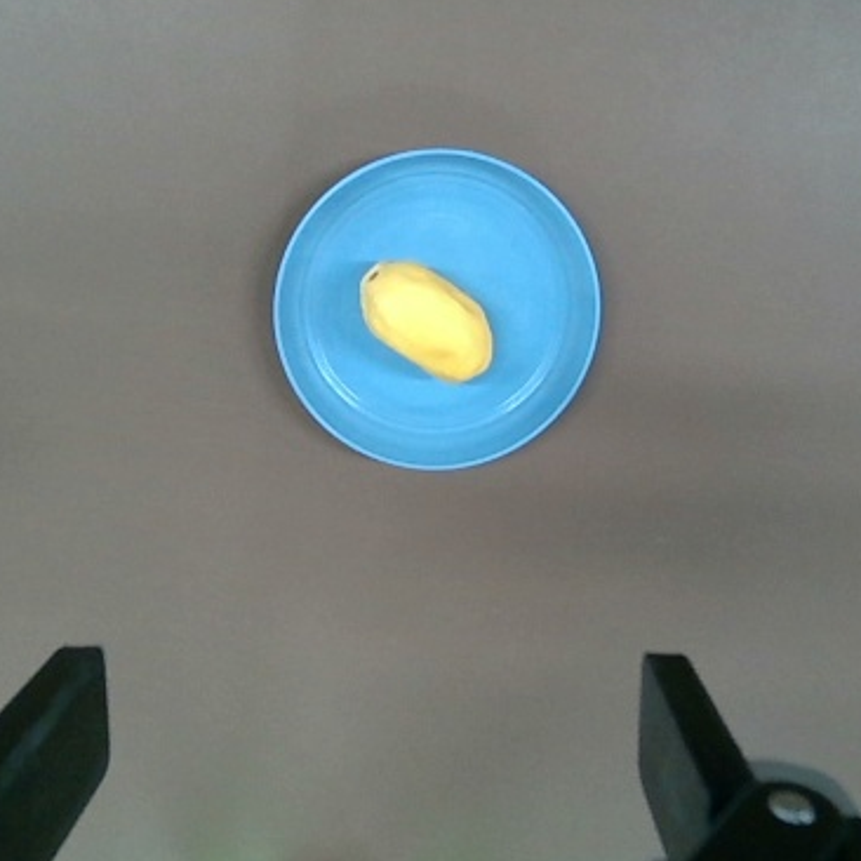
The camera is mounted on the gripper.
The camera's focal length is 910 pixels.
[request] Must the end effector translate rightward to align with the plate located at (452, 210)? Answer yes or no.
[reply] yes
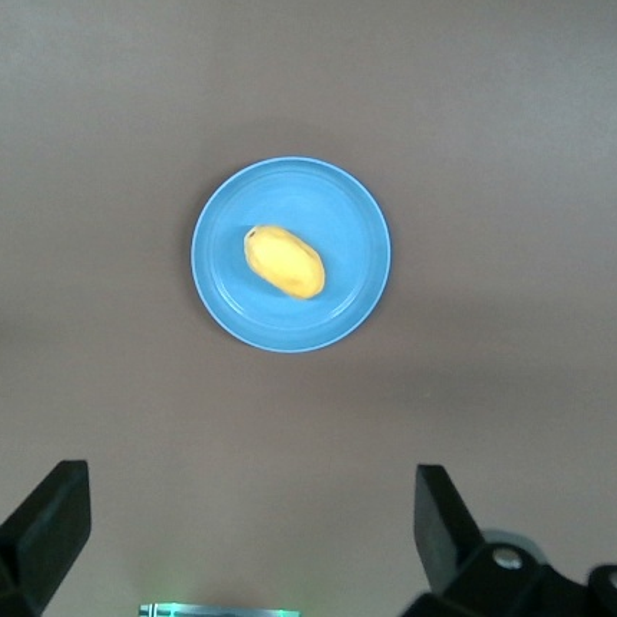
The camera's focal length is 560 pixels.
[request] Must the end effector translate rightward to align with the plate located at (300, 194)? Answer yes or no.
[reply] yes
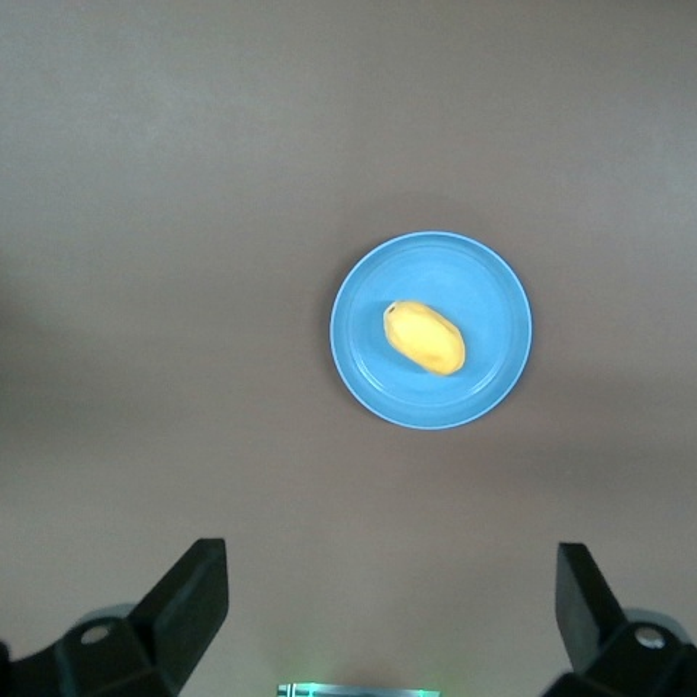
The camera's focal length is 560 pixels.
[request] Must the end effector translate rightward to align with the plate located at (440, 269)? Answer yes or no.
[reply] yes
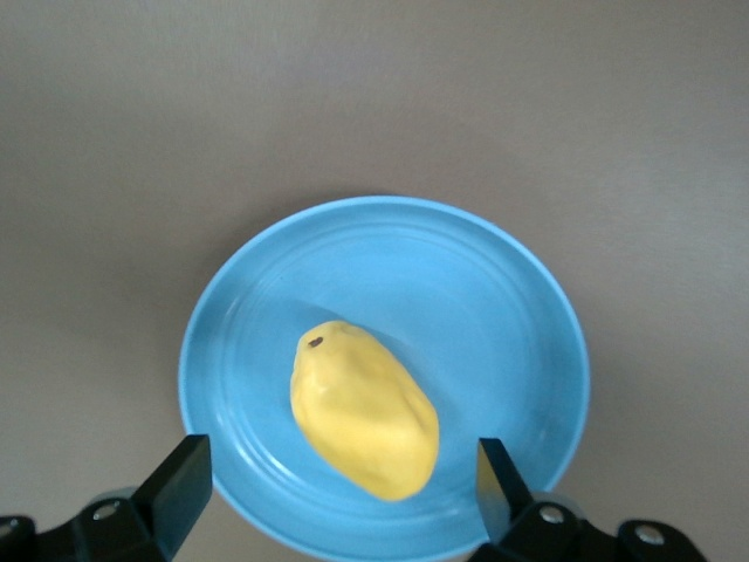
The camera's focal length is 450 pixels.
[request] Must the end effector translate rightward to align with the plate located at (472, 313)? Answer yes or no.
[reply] yes
